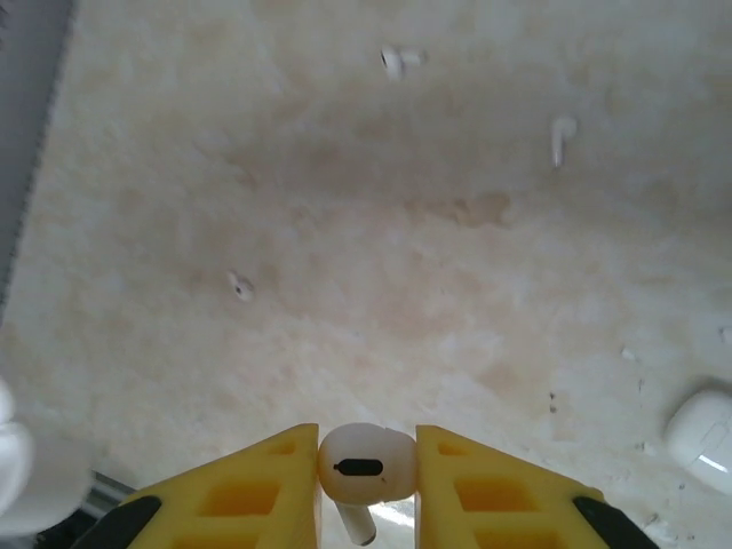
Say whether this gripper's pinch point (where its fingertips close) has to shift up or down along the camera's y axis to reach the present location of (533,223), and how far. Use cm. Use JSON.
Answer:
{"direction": "up", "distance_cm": 7.3}

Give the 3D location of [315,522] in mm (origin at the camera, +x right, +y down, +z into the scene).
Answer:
(-8, 40, 74)

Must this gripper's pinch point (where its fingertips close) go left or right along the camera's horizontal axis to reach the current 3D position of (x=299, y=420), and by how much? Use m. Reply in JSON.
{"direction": "left", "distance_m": 0.052}

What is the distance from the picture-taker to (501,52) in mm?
324

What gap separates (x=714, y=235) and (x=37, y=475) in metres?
0.327

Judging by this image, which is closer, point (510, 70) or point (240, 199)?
point (510, 70)

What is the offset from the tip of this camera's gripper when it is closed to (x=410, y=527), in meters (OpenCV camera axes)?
(0.029, 0.133, 0.209)

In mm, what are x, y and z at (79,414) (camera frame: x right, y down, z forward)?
(-282, 133, 438)

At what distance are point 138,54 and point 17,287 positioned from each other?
11.58 inches

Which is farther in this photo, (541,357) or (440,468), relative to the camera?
(541,357)

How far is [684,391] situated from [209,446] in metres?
0.343

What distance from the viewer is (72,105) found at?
20.13 inches

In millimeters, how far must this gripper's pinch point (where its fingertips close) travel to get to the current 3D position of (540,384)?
223

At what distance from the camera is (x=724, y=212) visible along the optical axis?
25.9 centimetres

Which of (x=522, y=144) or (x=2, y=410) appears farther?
(x=522, y=144)

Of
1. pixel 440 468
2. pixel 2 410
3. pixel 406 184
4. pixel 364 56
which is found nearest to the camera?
pixel 440 468

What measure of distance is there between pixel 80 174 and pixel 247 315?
11.10 inches

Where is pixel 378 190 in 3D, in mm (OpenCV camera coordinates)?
(9, -68, 347)

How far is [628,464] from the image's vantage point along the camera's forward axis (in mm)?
260

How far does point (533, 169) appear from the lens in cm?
30.4

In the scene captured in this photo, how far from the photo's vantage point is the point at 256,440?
1.173 ft

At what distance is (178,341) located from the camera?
0.402 metres

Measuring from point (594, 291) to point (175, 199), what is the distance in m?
0.366

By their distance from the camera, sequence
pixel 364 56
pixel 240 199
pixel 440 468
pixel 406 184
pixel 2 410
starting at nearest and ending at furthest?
1. pixel 440 468
2. pixel 2 410
3. pixel 406 184
4. pixel 364 56
5. pixel 240 199

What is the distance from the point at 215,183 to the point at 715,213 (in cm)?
37.8

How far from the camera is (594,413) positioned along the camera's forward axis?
27.1 centimetres

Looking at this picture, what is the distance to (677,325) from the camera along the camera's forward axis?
260mm
